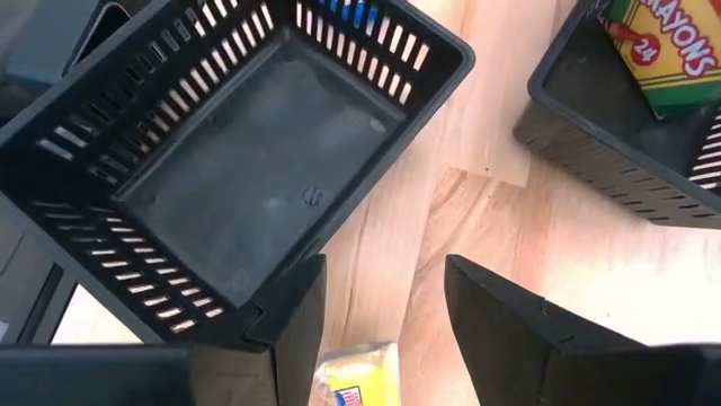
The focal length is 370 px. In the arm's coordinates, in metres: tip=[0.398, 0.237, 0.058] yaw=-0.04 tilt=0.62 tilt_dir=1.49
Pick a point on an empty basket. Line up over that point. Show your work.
Empty basket: at (225, 169)
Where the gripper would land: (375, 280)
Error right in the image ≈ -0.074 m
Error up in the image ≈ 0.053 m
Image right, in the arm's axes = (cos(yaw), sin(yaw)) = (cos(-0.04), sin(-0.04)) = (0.999, -0.040)
Image up, in the arm's axes = (-sin(yaw), cos(yaw)) = (0.040, 0.999)
Move = error right × image right + error up × image up = -0.074 × (0.999, -0.040) + 0.053 × (0.040, 0.999) = (-0.072, 0.056) m
New position = tip + move = (0.398, 0.237) + (-0.072, 0.056) = (0.326, 0.293) m
Distance to move = √((-0.072)² + 0.056²) = 0.091 m
Already lined up (within 0.02 m)? 0.091 ≥ 0.02, so no
